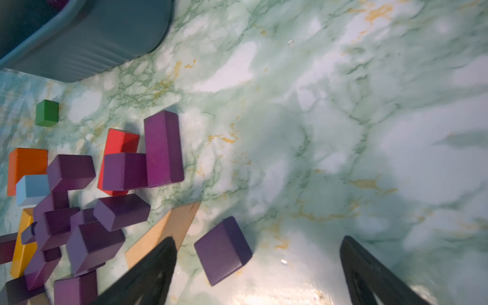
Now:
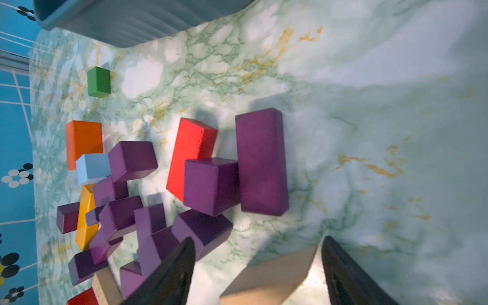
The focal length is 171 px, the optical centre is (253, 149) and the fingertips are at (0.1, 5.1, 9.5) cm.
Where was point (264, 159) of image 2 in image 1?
[161, 145]
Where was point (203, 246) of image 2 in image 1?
[114, 217]
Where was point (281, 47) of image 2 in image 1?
[175, 73]
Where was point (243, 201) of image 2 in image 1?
[148, 178]
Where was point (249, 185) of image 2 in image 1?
[151, 166]
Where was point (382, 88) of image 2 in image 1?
[225, 91]
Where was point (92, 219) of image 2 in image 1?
[28, 235]
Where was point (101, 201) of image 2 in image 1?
[39, 216]
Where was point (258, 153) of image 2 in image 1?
[157, 142]
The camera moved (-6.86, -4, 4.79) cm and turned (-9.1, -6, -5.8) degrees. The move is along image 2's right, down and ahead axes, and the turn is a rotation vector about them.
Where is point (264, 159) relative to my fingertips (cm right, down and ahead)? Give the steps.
Same point in image 1: (161, 145)
Lens distortion: small
With the camera's turn undone = (161, 145) rotated by (9.1, 6, 5.8) degrees = (184, 110)
Parallax in x = 184 - 264 = -80 px
Pixels from centre = 184 - 253 = -69 px
Depth = (focal length * move right - pixels from centre * move ahead) / parallax = (171 * (-6.86) - (-69) * 4.79) / (-80) = (-1173.06 - (-330.51)) / (-80) = -842.55 / (-80) = 10.5 cm
Right of the camera = (x - centre x) * depth / focal length = (264 - 253) * 10.5 / 171 = 0.7 cm
Down from the camera = (y - centre y) * depth / focal length = (159 - 149) * 10.5 / 171 = 0.6 cm
From the fingertips = (right, down, depth) - fingertips = (0.7, 0.6, 10.5) - (0.1, 5.1, 9.5) = (0.6, -4.5, 1.0) cm
Would closing now pinch that exact spot? no
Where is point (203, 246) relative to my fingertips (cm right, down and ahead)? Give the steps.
Same point in image 1: (114, 217)
Lens distortion: small
With the camera's turn undone = (114, 217) rotated by (9.1, 6, 5.8) degrees = (142, 172)
Parallax in y = 172 - 246 = -74 px
Pixels from centre = 172 - 149 = 23 px
Depth = (focal length * move down - pixels from centre * move ahead) / parallax = (171 * (-4) - 23 * 4.79) / (-74) = (-684 - 110.17) / (-74) = -794.17 / (-74) = 10.7 cm
Right of the camera ~ -3.1 cm
Down from the camera ~ 5.7 cm
From the fingertips = (right, down, depth) - fingertips = (-3.1, 5.7, 10.7) - (0.1, 5.1, 9.5) = (-3.2, 0.6, 1.2) cm
Would closing now pinch that exact spot? maybe
